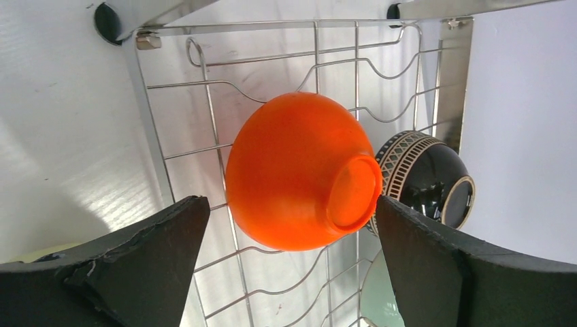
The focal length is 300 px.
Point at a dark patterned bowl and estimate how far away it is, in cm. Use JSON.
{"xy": [424, 177], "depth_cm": 24.5}
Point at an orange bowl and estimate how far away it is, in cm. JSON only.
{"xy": [300, 171], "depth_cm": 15.7}
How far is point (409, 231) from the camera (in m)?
0.10
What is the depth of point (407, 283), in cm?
10.8
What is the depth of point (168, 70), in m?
0.20
